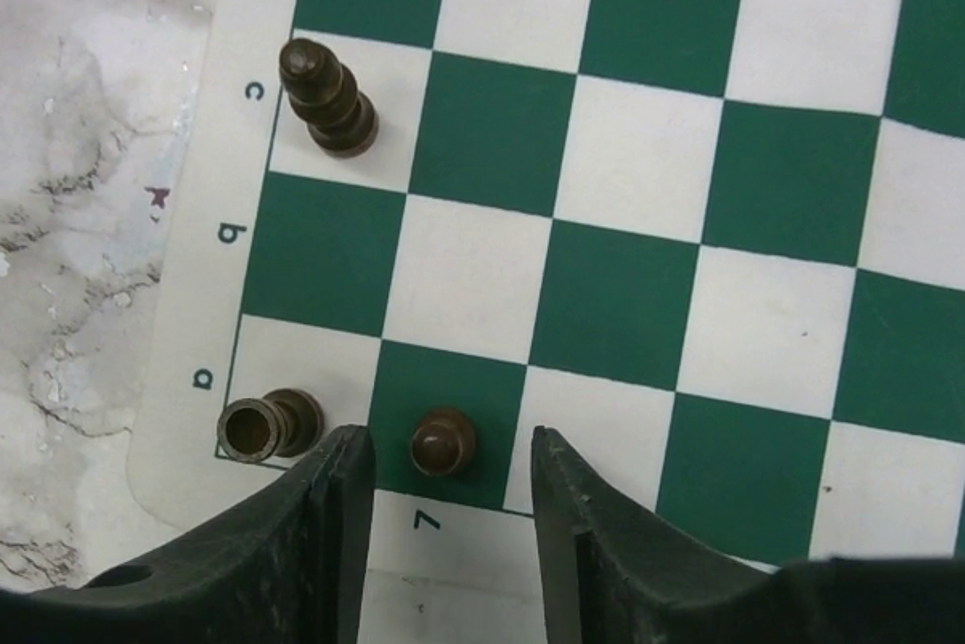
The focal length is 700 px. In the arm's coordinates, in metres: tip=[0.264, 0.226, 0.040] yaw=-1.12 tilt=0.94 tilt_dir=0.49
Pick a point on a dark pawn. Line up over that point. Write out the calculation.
Dark pawn: pixel (331, 105)
Going straight down, the gripper lands at: (449, 443)
Offset right in the picture ≈ -0.025 m
Offset up in the picture ≈ 0.073 m
Picture right, in the arm's axes = (cos(yaw), sin(yaw)) = (cos(-1.12), sin(-1.12)) = (0.436, -0.900)
Picture up, in the arm's axes = (-sin(yaw), cos(yaw)) = (0.900, 0.436)
Move = offset right × picture right + offset up × picture up = -0.025 × (0.436, -0.900) + 0.073 × (0.900, 0.436) = (0.055, 0.054) m
New position = tip + move = (0.264, 0.226) + (0.055, 0.054) = (0.319, 0.280) m
Distance to move = √(0.055² + 0.054²) = 0.077 m
Already lined up (within 0.02 m)? 0.077 ≥ 0.02, so no
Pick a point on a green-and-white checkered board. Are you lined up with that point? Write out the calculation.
Green-and-white checkered board: pixel (732, 225)
Going straight down, the gripper lands at: (449, 443)
Offset right in the picture ≈ 0.069 m
Offset up in the picture ≈ 0.052 m
Picture right, in the arm's axes = (cos(yaw), sin(yaw)) = (cos(-1.12), sin(-1.12)) = (0.436, -0.900)
Picture up, in the arm's axes = (-sin(yaw), cos(yaw)) = (0.900, 0.436)
Move = offset right × picture right + offset up × picture up = 0.069 × (0.436, -0.900) + 0.052 × (0.900, 0.436) = (0.077, -0.039) m
New position = tip + move = (0.264, 0.226) + (0.077, -0.039) = (0.341, 0.187) m
Distance to move = √(0.077² + (-0.039)²) = 0.086 m
Lined up (within 0.02 m)? 0.086 ≥ 0.02, so no
